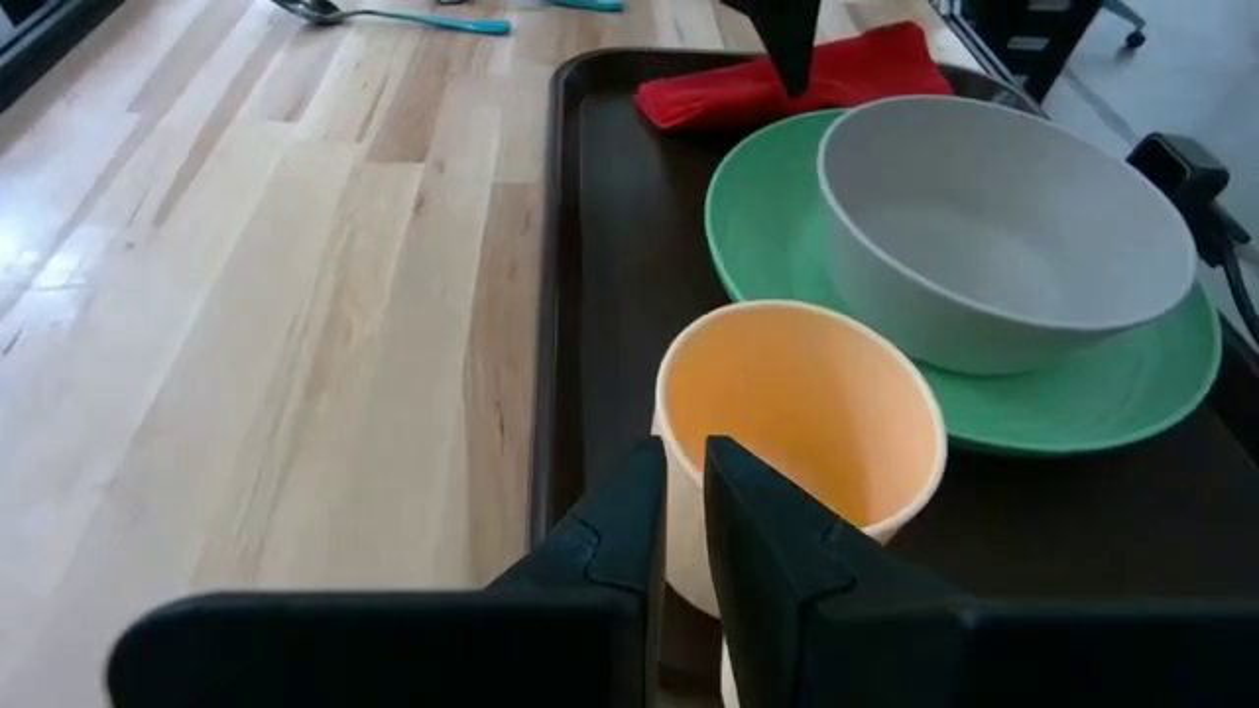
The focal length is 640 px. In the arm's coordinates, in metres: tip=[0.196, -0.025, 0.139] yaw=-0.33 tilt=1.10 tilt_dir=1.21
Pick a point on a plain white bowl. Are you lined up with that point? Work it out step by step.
Plain white bowl: at (1004, 233)
Spot straight below the gripper: below the picture
Error right in the picture: about 0.209 m
Error up in the picture: about 0.242 m
Picture right, in the arm's axes = (cos(yaw), sin(yaw)) = (cos(-0.33), sin(-0.33)) = (0.946, -0.324)
Picture up, in the arm's axes = (-sin(yaw), cos(yaw)) = (0.324, 0.946)
Move = error right * picture right + error up * picture up = 0.209 * (0.946, -0.324) + 0.242 * (0.324, 0.946) = (0.276, 0.161) m
Target = tip + move = (0.196, -0.025) + (0.276, 0.161) = (0.472, 0.136) m
Distance to move = sqrt(0.276^2 + 0.161^2) = 0.320 m
Lined up (within 0.02 m)? 0.320 >= 0.02, so no
